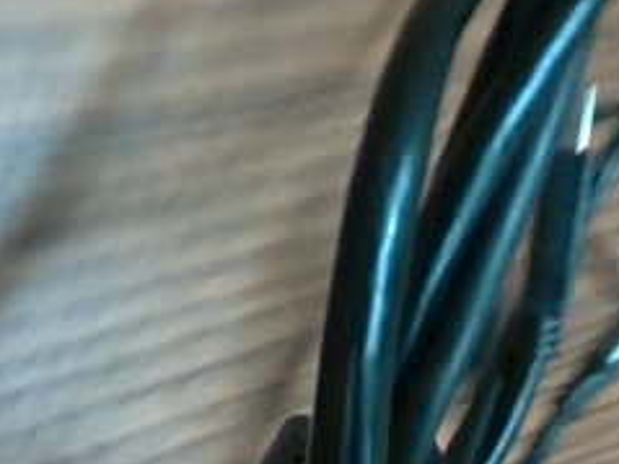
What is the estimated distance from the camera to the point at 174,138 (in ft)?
0.653

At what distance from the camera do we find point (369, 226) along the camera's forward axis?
0.087 m

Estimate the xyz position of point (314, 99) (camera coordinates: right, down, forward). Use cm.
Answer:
(0.2, -3.5, 22.3)

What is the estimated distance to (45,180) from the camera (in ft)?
0.595

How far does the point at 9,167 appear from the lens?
0.178 meters

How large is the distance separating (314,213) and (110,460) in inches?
3.00

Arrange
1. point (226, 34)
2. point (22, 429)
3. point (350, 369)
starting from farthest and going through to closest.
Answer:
point (226, 34) > point (22, 429) > point (350, 369)

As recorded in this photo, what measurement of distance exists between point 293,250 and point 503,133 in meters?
0.121

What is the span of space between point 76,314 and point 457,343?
10.8 centimetres

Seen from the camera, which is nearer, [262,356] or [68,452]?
[68,452]

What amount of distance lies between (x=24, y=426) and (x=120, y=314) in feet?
0.094

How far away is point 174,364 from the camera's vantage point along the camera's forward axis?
0.190 m

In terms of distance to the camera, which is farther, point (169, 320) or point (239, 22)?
point (239, 22)

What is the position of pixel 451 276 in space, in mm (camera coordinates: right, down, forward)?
(16, 5, 95)

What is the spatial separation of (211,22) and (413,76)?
12.9cm

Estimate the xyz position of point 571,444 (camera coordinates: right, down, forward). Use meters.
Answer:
(0.079, 0.064, 0.254)

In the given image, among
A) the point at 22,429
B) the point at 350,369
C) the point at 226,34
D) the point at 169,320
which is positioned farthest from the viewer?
the point at 226,34

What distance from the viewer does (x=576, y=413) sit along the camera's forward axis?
0.844 feet

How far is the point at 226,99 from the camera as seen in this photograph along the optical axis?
0.685 ft

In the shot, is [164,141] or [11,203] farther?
[164,141]

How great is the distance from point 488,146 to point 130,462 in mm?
118

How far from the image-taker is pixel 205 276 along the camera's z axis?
198mm

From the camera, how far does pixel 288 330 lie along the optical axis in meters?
0.207
